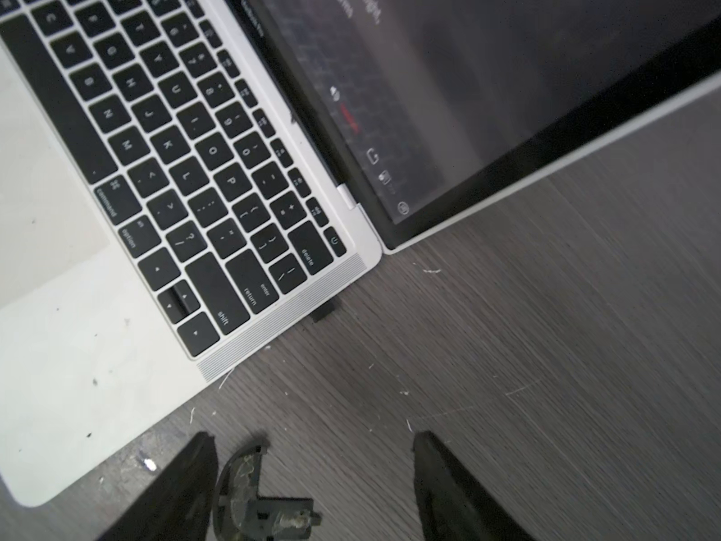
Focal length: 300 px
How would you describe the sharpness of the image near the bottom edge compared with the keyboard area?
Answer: The bottom edge appears blurrier, while the keyboard is reasonably sharp.
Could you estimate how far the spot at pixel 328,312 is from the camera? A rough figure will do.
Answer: 17 centimetres
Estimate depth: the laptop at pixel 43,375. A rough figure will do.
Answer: 13 centimetres
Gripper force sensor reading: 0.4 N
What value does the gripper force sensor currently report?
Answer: 0.4 N
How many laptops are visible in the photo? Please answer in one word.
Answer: One
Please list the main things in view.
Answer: Laptop, dark wood-grain surface, black gripper fingers
